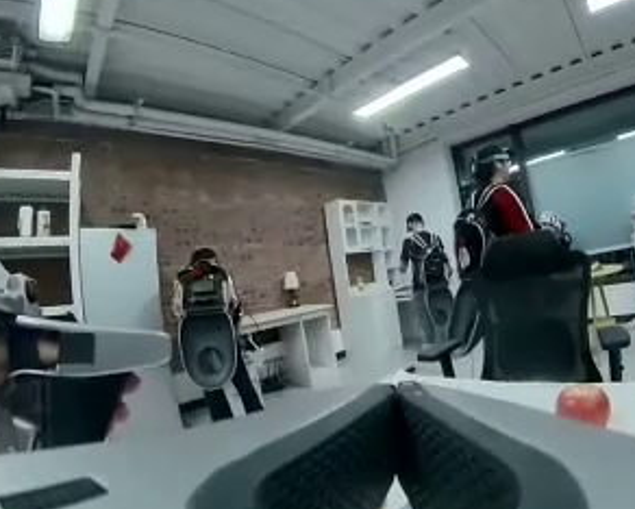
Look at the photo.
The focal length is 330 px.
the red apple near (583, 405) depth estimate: 33 cm
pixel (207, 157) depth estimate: 332 cm
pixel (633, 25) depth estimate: 172 cm
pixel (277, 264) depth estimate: 366 cm
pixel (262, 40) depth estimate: 235 cm
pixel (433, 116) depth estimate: 389 cm
